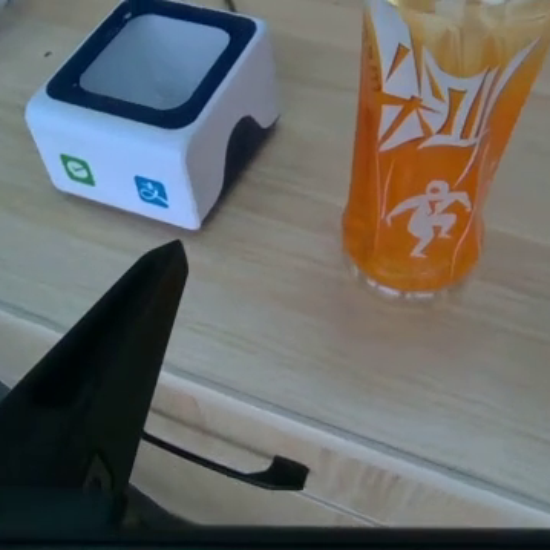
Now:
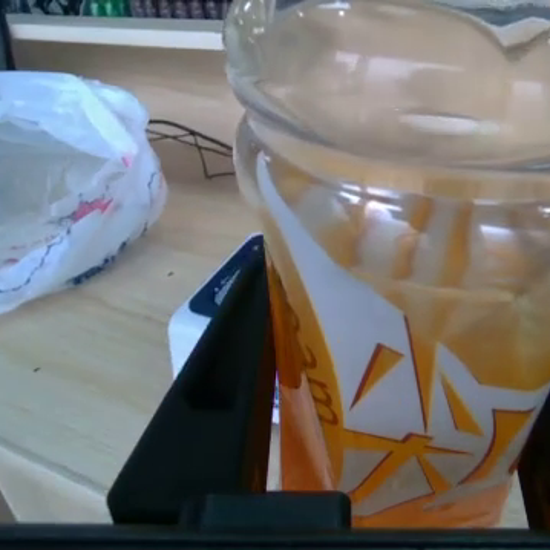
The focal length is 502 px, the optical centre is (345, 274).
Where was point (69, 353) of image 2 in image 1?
out of view
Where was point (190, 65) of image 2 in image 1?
out of view
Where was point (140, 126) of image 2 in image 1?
out of view
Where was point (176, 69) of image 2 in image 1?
out of view
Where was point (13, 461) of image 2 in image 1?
out of view
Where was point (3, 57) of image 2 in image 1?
out of view
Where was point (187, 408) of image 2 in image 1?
on the gripper
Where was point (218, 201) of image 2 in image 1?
out of view
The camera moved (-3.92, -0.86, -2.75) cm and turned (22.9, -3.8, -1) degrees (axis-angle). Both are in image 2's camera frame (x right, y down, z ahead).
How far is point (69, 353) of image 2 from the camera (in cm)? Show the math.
Same point in image 1: out of view, so can't triangulate
Estimated depth ≈ 36.2 cm
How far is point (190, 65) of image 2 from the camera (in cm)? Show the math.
Same point in image 1: out of view, so can't triangulate
Estimated depth ≈ 67.1 cm
